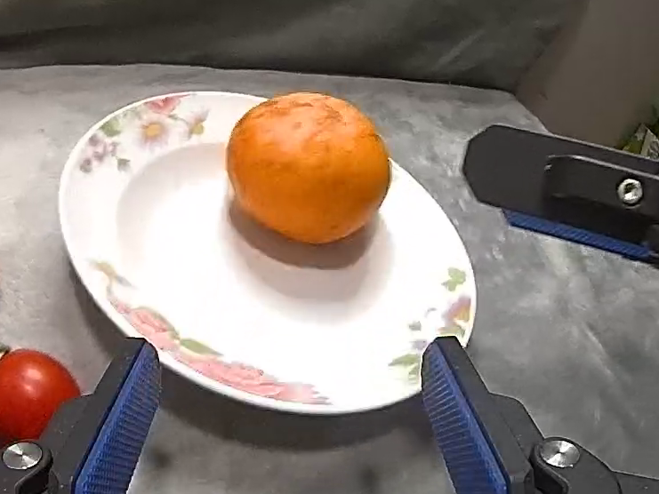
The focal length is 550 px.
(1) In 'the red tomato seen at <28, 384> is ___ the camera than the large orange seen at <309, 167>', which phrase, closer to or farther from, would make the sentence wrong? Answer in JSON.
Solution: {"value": "farther from"}
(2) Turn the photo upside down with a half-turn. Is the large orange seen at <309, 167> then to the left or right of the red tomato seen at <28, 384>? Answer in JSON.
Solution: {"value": "left"}
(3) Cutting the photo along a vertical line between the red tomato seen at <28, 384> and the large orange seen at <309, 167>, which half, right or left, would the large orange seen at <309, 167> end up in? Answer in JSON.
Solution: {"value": "right"}
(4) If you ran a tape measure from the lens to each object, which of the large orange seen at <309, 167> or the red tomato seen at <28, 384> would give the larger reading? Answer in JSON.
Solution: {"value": "the large orange"}
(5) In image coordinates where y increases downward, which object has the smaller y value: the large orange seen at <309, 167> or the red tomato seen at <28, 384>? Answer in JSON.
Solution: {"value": "the large orange"}
